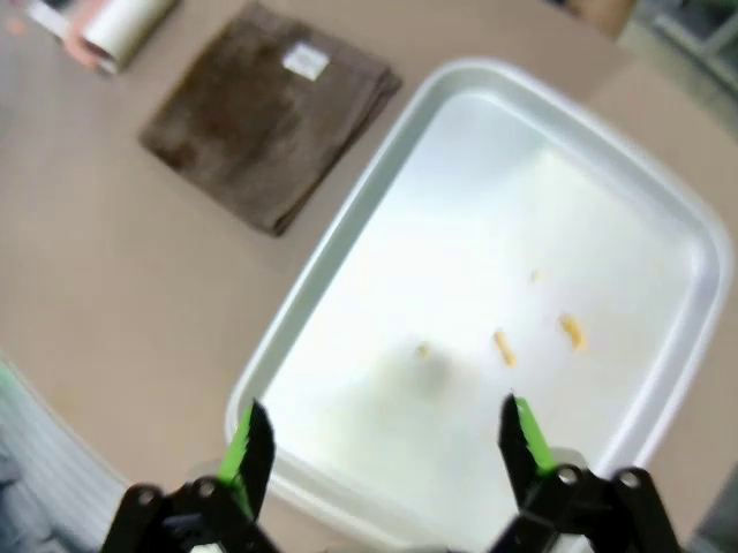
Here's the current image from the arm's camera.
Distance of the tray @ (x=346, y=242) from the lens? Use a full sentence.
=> From the viewpoint of this photo, the tray @ (x=346, y=242) is 295 mm away.
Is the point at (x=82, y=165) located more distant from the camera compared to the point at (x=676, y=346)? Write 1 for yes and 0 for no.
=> 1
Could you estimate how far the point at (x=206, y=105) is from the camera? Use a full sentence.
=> The camera depth at the point at (x=206, y=105) is 307 mm.
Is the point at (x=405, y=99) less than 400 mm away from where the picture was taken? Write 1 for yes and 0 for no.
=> 1
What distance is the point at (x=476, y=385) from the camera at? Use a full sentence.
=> The range from the camera to the point at (x=476, y=385) is 295 mm.
